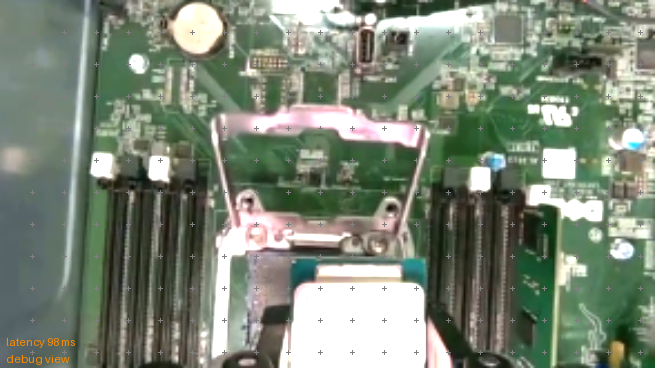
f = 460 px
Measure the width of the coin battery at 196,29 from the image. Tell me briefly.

I'd estimate 2.3cm.

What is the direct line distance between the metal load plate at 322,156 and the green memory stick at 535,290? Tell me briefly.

The distance is about 9.0cm.

